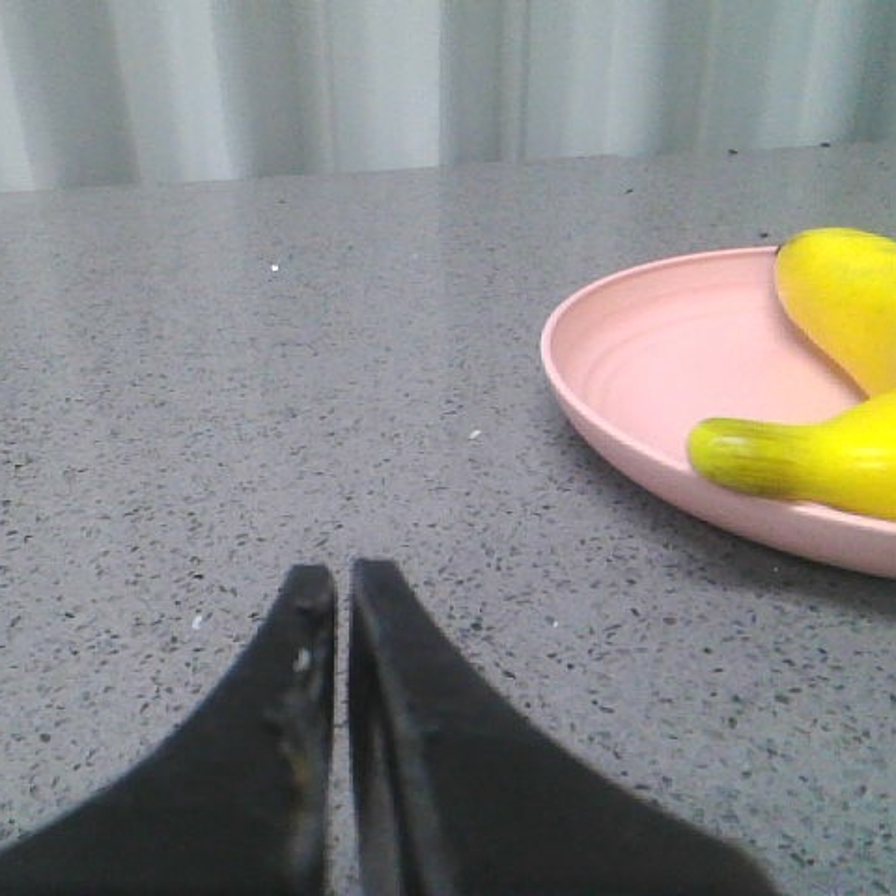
<question>Which side edge, right or left, could the banana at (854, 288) reach with the shorter sideways trip?</question>
<answer>right</answer>
<question>Suppose the banana were carried across to the other side of the gripper. Would the gripper then be to the left of it, as the camera sees it?</question>
<answer>no</answer>
<question>Suppose the image is cut in two down the middle and only the left piece is saved. Is the part of the plate at (672, 344) in the saved piece?</question>
<answer>no</answer>
